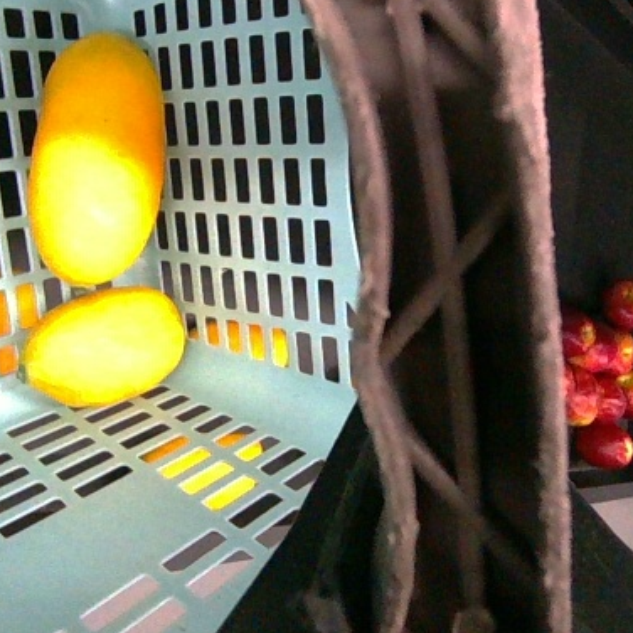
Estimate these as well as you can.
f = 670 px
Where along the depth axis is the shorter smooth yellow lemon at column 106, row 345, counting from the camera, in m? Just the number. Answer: 0.301
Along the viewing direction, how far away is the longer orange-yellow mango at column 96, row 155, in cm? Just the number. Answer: 27.5
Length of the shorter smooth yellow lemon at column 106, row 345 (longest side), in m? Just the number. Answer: 0.073
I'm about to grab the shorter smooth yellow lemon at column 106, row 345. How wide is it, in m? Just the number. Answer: 0.051
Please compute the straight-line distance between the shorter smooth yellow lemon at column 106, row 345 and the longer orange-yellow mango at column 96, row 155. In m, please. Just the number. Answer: 0.086
